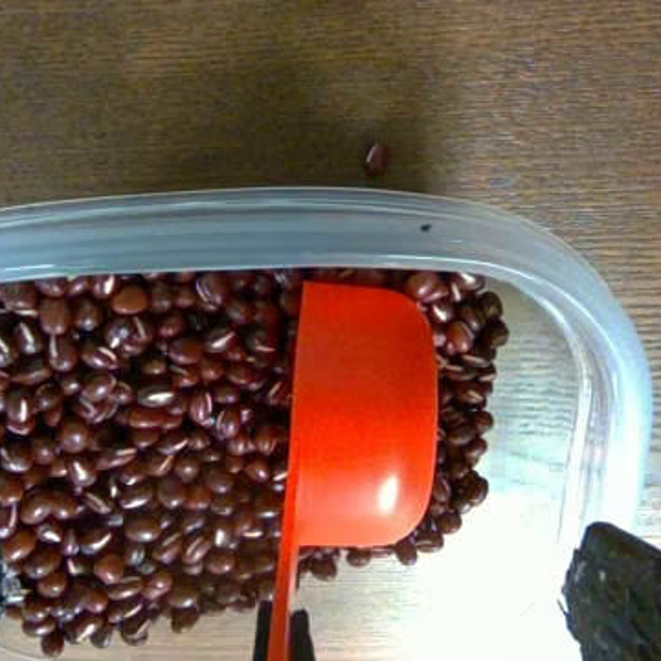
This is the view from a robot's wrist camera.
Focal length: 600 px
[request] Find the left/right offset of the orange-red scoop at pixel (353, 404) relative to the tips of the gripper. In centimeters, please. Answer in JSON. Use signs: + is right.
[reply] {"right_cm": 1.1}
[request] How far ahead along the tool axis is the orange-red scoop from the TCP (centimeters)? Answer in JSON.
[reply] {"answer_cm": 2.5}
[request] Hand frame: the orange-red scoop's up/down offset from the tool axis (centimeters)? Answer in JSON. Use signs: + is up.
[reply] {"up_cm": 1.1}
